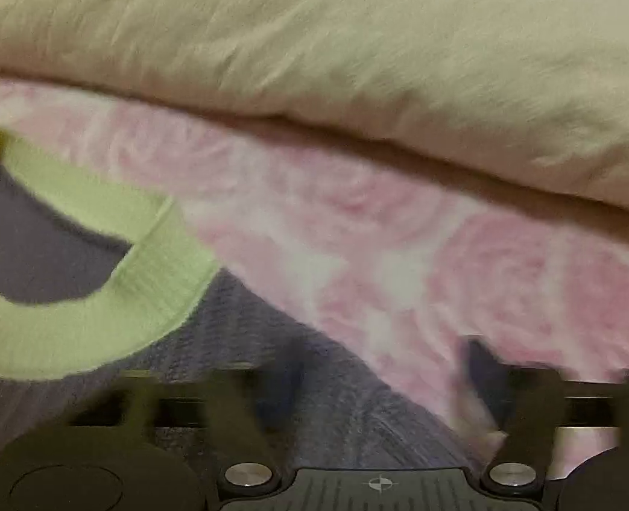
**Say which is more distant from the camera: the spot at (154, 73) or the spot at (406, 213).**
spot at (154, 73)

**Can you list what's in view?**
A knitted garment, patterned fabric, a plain cream cloth item and my gripper

**What depth would a depth sensor at the camera report for the spot at (454, 213)? (Unit: meters) Number only.**
0.209

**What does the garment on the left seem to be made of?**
Ribbed knit fabric

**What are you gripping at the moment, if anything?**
Nothing, as far as I can see

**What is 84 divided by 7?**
12

**What distance separates the spot at (535, 346) from the camera? (Unit: meters) Number only.**
0.165

**Do you think the cream duvet near (381, 31) or the spot at (260, 141) is closer to the camera?**
cream duvet near (381, 31)

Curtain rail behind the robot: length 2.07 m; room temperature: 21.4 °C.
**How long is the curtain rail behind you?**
The curtain rail behind me is 2.07 m long.

